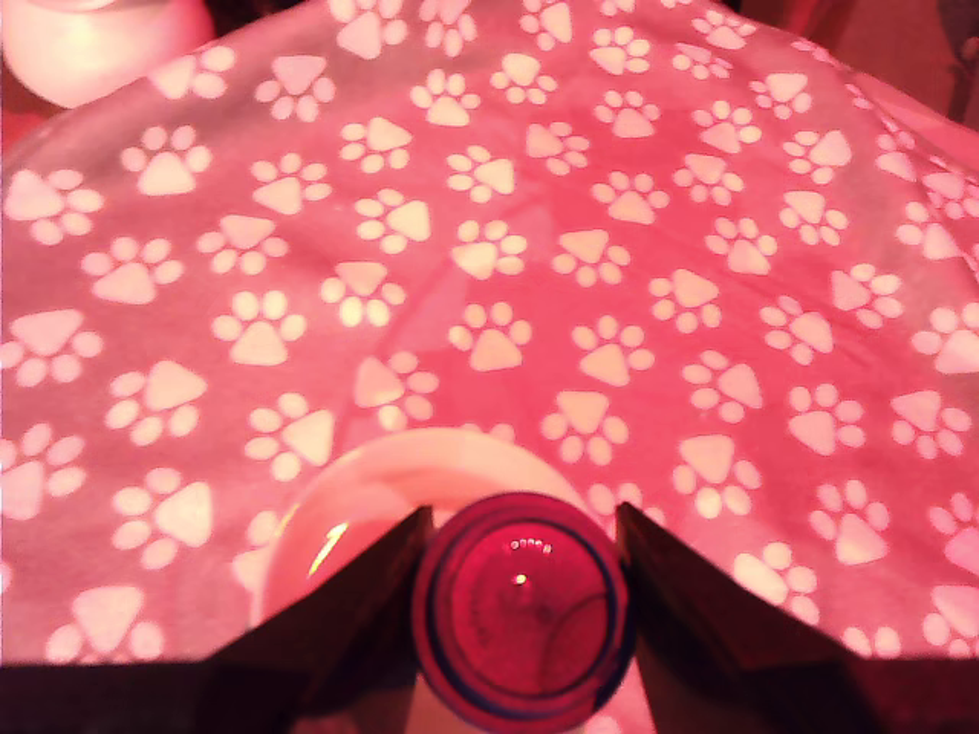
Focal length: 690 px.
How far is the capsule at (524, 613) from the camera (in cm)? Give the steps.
True span ~ 3.3 cm
Edges: (410, 613), (629, 613)
Span in the image = 629 - 410 = 219 px
Depth = focal length * true span / span in the image = 690 * 3.3 / 219 = 10.4 cm
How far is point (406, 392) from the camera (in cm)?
26.2
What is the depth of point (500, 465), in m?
0.179
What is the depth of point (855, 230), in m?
0.327
